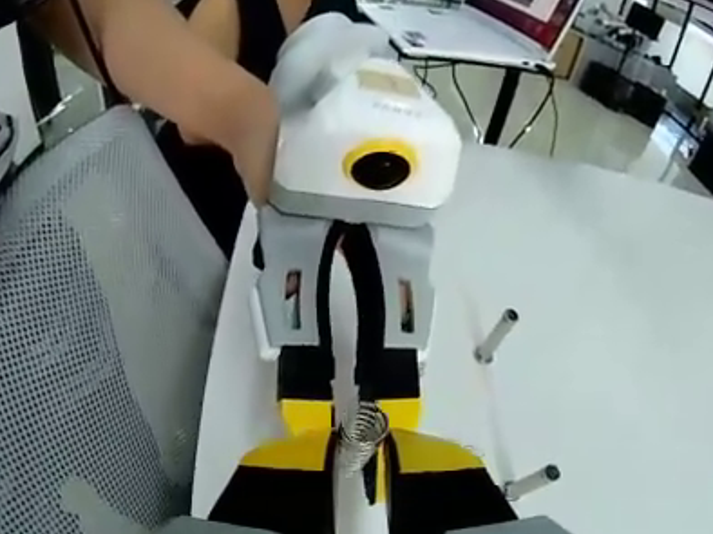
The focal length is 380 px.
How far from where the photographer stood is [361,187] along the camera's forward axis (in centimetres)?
14.6

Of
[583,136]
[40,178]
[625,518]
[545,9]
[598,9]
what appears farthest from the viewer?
[598,9]

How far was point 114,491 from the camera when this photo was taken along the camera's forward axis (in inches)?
6.70

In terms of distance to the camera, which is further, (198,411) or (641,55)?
(641,55)

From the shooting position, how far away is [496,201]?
49.5 cm

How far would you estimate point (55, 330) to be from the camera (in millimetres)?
164

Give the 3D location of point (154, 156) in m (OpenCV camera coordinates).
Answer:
(-0.158, -0.088, 0.263)

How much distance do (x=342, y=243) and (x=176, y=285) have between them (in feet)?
0.535

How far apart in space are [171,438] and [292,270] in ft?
0.577

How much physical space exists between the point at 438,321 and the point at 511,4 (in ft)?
2.154

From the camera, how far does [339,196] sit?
151 mm

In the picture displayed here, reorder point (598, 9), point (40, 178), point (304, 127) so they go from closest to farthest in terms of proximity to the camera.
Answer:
point (304, 127) < point (40, 178) < point (598, 9)

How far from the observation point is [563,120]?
2.819 metres

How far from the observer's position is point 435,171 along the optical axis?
0.461 ft

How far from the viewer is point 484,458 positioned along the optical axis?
0.785ft

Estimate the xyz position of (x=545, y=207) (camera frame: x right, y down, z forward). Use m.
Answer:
(0.279, -0.090, 0.513)

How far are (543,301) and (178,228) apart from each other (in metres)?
0.357

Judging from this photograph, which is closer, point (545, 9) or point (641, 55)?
point (545, 9)

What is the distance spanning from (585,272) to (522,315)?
14.7 cm

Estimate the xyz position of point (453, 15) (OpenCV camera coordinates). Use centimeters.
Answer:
(21.3, -54.9, 68.7)

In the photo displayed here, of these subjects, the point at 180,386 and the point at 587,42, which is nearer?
the point at 180,386

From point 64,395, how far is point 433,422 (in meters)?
0.244

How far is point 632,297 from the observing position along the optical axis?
1.309 ft
